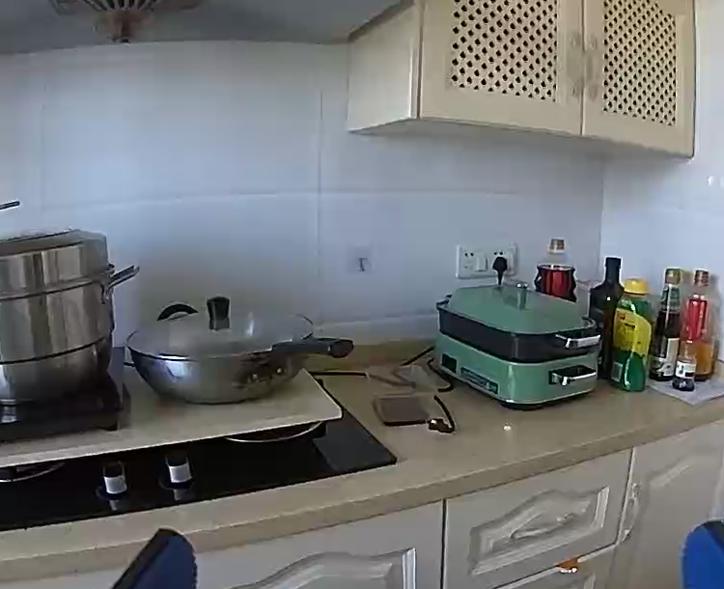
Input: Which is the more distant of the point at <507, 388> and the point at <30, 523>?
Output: point at <507, 388>
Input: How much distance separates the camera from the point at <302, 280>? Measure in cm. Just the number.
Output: 129.4
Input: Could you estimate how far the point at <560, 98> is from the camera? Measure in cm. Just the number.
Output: 108.6
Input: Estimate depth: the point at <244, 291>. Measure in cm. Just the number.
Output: 125.3
